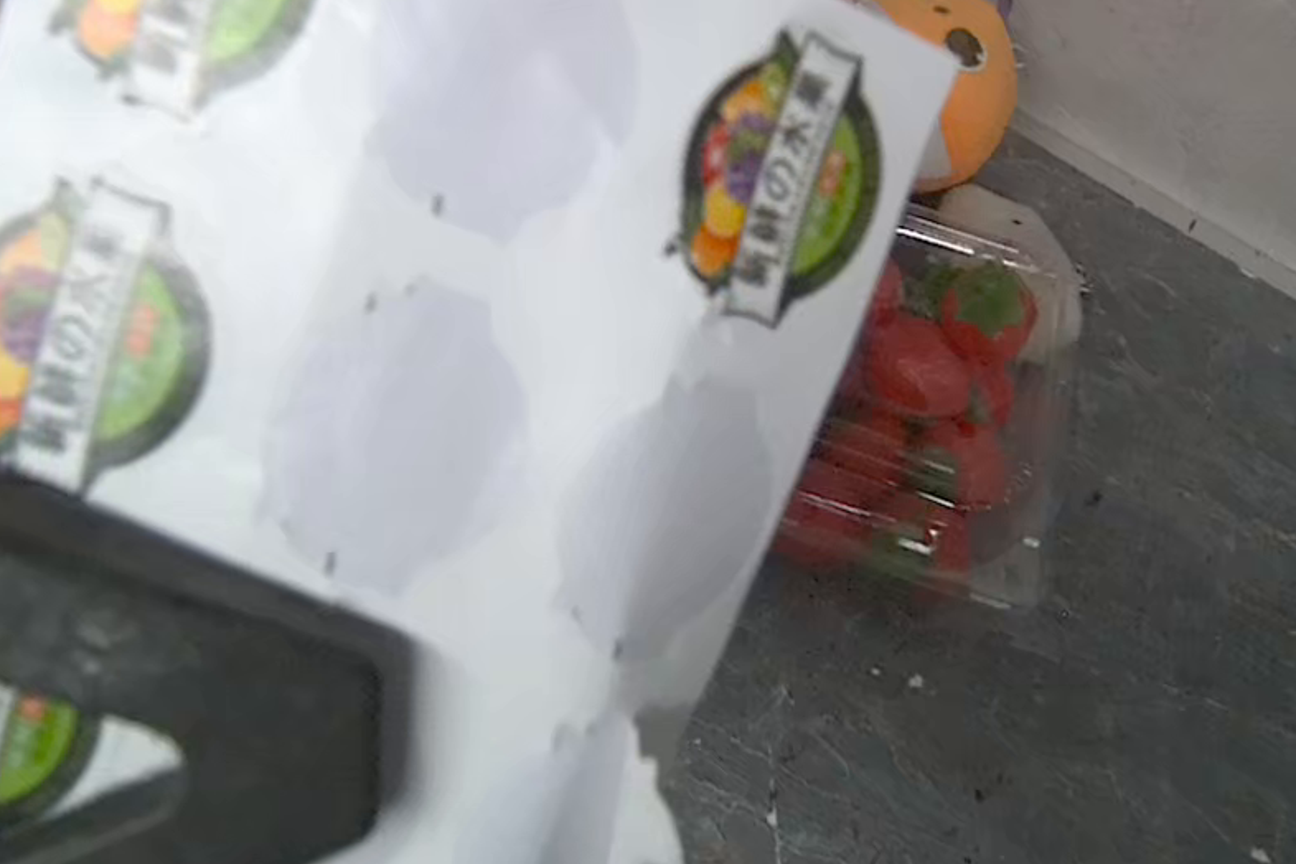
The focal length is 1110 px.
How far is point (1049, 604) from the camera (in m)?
0.464
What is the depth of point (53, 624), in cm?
7.8
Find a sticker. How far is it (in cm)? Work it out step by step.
Position in the image: (780, 188)
Edges: (685, 179), (879, 179)
Apparent size = 879 - 685 = 194 px
True size: about 1.6 cm
Distance = focal length * true size / apparent size = 1110 * 1.6 / 194 = 9.2 cm
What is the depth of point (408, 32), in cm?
8.5
